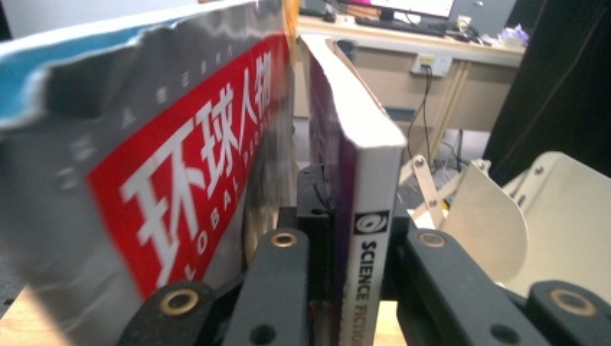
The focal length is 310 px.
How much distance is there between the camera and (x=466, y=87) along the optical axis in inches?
60.15

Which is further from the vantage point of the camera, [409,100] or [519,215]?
[409,100]

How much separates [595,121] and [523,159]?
0.893 ft

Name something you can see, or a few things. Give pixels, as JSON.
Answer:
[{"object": "glossy magazine", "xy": [152, 179]}]

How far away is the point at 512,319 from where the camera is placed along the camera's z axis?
51mm

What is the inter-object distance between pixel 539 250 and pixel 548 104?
3.917 ft

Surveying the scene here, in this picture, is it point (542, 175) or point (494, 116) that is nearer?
point (542, 175)

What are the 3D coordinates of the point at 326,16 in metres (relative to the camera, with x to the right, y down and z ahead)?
(0.092, -0.712, 1.417)

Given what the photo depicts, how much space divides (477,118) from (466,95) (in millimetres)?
165

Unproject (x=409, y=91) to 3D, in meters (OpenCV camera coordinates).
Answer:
(0.500, -0.393, 1.504)

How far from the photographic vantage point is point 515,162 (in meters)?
1.36

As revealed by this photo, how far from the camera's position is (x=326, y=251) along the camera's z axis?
81 mm

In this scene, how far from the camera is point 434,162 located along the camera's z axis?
186.6 centimetres

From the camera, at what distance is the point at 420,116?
158.7 centimetres

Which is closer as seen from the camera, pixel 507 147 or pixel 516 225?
pixel 516 225

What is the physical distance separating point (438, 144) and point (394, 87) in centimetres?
45.6

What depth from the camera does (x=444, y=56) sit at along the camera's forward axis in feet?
4.67

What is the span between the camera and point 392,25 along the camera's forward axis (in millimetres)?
1505
